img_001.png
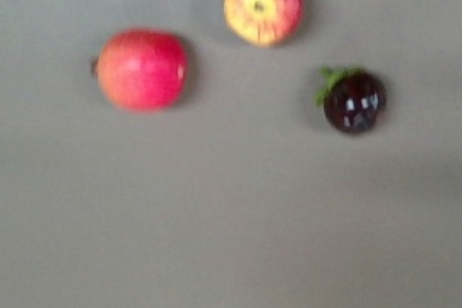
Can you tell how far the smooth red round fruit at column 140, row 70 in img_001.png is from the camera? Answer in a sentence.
In camera coordinates, the smooth red round fruit at column 140, row 70 in img_001.png has a depth of 48.9 cm.
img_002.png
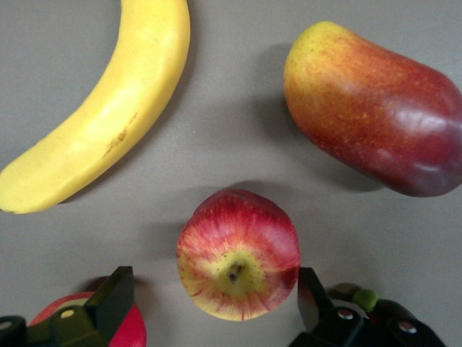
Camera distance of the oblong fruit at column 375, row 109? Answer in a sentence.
From the lens, the oblong fruit at column 375, row 109 is about 13.4 cm away.
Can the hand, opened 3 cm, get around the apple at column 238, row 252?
No
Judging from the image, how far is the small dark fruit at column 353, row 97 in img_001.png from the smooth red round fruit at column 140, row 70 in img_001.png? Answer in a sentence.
A string stretched from the small dark fruit at column 353, row 97 in img_001.png to the smooth red round fruit at column 140, row 70 in img_001.png would measure 18.9 cm.
